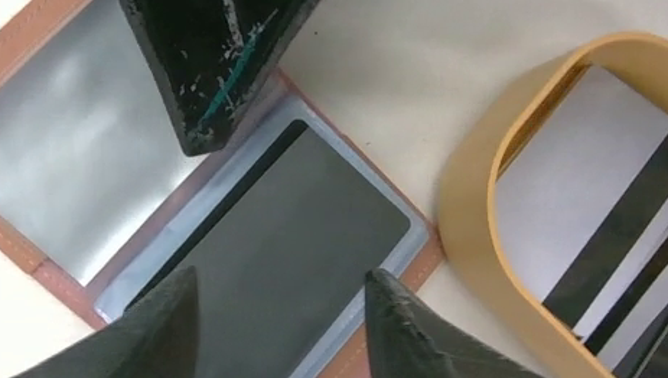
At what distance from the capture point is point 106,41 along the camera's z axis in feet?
0.654

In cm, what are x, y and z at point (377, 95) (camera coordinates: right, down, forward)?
(1.5, -3.3, 22.8)

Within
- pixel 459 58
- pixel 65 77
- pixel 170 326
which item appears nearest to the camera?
pixel 170 326

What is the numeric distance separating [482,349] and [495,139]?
11.4 centimetres

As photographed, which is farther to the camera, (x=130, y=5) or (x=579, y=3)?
(x=579, y=3)

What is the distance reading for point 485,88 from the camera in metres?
0.242

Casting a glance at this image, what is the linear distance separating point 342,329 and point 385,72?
0.093 m

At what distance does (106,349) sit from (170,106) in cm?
9.4

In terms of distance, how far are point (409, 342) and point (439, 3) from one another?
0.170m

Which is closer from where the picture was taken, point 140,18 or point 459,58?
point 140,18

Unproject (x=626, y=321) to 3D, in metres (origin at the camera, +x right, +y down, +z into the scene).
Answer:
(0.103, 0.047, 0.226)

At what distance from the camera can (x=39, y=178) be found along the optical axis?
0.625 ft

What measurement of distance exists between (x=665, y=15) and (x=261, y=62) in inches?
7.53

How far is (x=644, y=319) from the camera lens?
0.228 metres

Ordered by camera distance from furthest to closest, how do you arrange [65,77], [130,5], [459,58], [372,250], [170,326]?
[459,58] > [372,250] > [65,77] > [130,5] > [170,326]

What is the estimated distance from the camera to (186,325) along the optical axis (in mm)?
125

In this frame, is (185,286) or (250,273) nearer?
(185,286)

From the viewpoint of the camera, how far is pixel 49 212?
191 mm

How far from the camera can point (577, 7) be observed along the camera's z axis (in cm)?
25.7

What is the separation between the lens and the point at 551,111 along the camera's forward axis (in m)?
0.229

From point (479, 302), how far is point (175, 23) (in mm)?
149

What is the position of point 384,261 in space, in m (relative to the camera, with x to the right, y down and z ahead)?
(0.017, 0.026, 0.218)

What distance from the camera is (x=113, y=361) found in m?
0.086
